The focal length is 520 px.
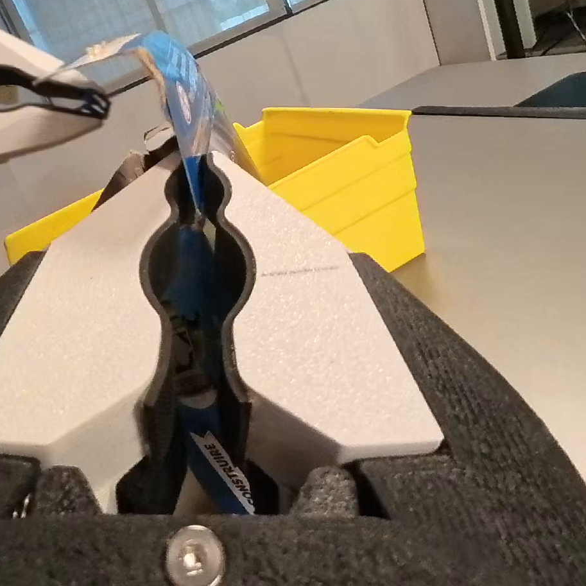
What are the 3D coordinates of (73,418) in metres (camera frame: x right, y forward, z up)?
(-0.029, 0.067, -0.016)

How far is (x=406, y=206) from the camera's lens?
0.35 meters

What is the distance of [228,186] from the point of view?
112mm

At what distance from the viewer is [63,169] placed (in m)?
2.54

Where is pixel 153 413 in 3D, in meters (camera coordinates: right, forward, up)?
(-0.020, 0.073, -0.016)

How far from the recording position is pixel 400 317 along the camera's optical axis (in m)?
0.09

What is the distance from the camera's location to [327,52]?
3093 mm

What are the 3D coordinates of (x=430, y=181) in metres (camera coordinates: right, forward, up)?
(0.116, 0.479, 0.106)

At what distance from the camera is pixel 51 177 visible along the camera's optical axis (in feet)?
8.27

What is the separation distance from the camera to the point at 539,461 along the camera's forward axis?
2.88 inches

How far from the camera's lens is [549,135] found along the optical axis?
47.9 centimetres

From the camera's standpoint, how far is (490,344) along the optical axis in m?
0.30
